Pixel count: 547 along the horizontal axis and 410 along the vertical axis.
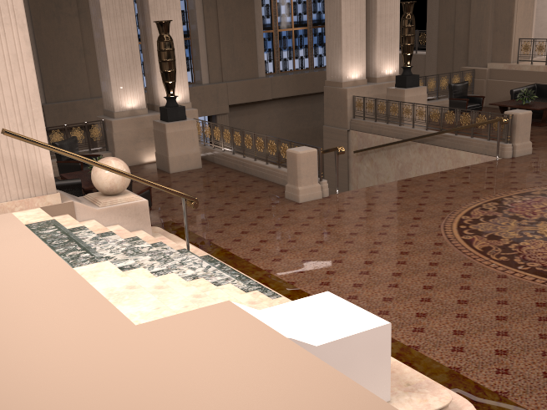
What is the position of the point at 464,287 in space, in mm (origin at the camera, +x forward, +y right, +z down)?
(8157, 2119, 915)

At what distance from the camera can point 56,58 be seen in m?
21.5

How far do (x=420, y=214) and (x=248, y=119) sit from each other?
14.9m

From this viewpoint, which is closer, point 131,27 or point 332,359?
point 332,359

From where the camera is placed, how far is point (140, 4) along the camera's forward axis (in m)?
16.1

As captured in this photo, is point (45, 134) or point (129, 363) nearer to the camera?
point (129, 363)

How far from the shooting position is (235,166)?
14.8 m

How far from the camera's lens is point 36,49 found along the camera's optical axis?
2127cm

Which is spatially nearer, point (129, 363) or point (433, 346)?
point (129, 363)

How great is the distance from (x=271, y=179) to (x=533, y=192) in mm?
4492

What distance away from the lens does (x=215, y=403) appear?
13.4 feet

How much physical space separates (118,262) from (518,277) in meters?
4.48

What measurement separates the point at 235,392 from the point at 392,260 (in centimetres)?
525

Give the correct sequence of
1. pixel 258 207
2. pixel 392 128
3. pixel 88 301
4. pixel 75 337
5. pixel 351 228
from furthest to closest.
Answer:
pixel 392 128 > pixel 258 207 > pixel 351 228 > pixel 88 301 > pixel 75 337

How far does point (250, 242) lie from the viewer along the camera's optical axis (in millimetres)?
10185

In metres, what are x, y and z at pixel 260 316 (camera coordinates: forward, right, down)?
(5.46, -0.09, 0.83)

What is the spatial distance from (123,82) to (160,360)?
11.8m

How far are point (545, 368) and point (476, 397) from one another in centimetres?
83

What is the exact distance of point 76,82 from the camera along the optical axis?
71.9 feet

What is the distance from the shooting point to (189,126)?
1491 cm

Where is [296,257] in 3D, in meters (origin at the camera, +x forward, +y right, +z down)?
(9.46, 0.29, 0.68)

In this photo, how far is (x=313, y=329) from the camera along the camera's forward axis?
5360 millimetres

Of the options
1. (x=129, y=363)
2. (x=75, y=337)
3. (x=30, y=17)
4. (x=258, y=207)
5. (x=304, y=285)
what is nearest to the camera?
(x=129, y=363)
